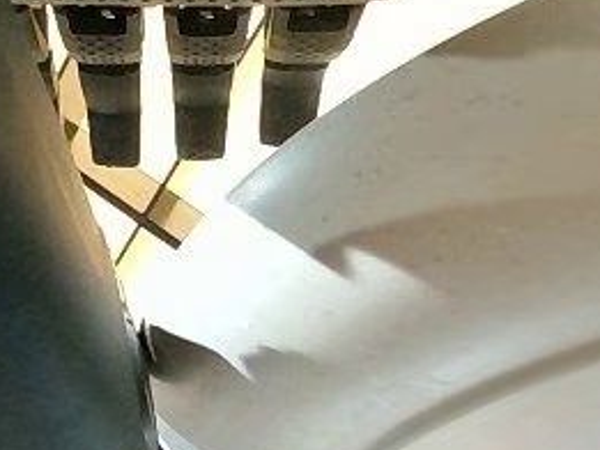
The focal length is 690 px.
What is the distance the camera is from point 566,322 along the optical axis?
10.7 cm

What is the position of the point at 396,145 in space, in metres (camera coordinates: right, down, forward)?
(0.013, -0.011, 0.108)

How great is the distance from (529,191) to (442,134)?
0.046ft

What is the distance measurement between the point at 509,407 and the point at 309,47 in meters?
0.069

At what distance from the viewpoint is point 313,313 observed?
0.364ft

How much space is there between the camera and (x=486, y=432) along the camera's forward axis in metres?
0.132

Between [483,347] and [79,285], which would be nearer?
[79,285]

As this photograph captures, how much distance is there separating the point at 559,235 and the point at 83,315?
0.069 metres

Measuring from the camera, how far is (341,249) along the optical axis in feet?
0.356

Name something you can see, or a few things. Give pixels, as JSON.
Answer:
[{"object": "plate", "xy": [571, 242]}]

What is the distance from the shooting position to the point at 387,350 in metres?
0.111

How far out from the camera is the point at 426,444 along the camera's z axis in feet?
0.421

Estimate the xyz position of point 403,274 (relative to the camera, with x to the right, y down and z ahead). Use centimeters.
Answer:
(1.5, 0.7, 10.7)

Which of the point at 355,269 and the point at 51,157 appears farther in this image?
the point at 355,269

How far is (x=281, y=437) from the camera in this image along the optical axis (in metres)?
0.123

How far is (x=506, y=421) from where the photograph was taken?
129 millimetres

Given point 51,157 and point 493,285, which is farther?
point 493,285

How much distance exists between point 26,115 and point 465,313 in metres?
0.074
